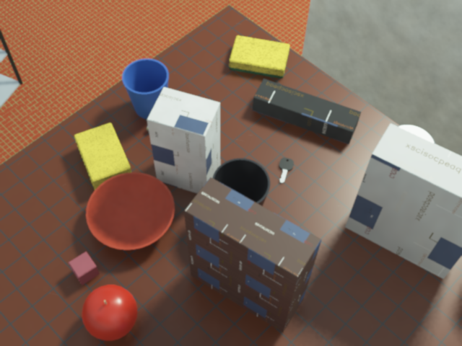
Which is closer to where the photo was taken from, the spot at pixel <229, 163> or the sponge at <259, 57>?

The spot at pixel <229, 163>

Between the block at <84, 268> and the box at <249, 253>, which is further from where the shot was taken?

The block

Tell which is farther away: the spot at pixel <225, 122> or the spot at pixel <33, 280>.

The spot at pixel <225, 122>

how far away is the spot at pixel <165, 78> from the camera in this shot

Around 104.2cm

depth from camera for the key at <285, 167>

Around 102.5cm

